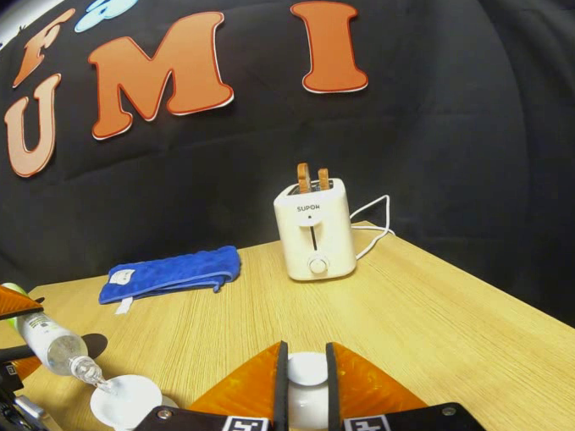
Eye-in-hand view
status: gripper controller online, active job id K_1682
I need to know: is the cream toaster at pixel x=314, y=233 nearer the camera than the folded blue towel at pixel x=171, y=273 is?
Yes
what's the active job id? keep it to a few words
K_1682
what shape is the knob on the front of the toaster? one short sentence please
the knob is round.
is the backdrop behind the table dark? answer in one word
yes
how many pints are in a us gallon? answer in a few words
8 pints
Tell me the distance between the camera and the wooden table at pixel x=453, y=329. Give it in inches. No need to be exact.
10 inches
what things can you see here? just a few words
toaster with bread, blue towel, bottle, white cup, table, letters
How much further from the lens than pixel x=92, y=312 is pixel x=331, y=118 in inches? No need to be exact.
7 inches
